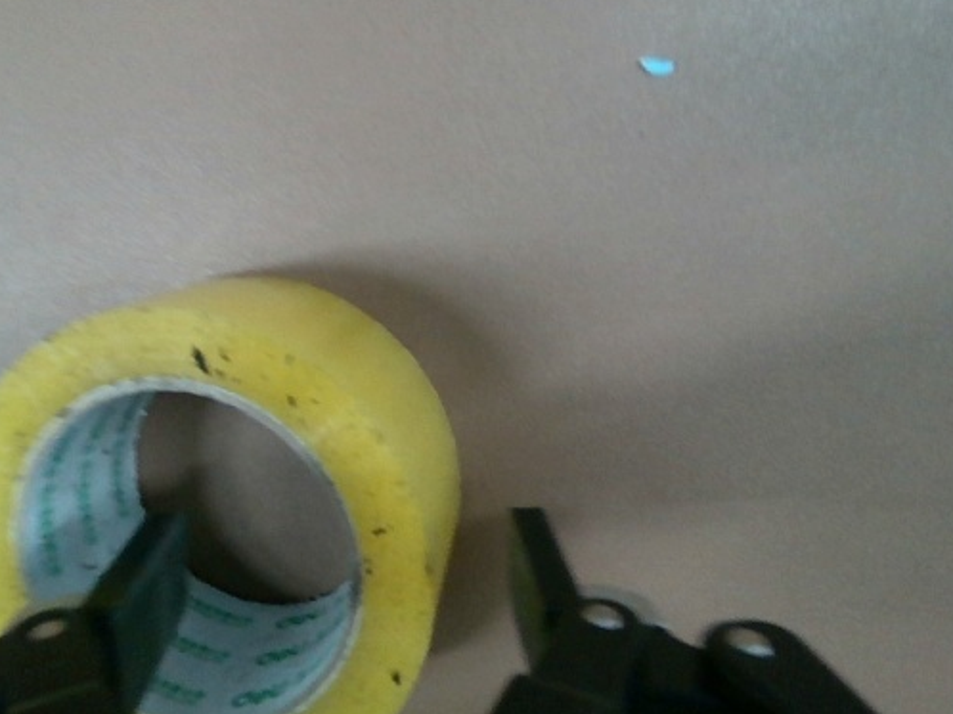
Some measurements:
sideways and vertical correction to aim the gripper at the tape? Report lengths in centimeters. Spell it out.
Left one centimetre, then up five centimetres
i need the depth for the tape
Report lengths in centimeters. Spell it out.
Fourteen centimetres
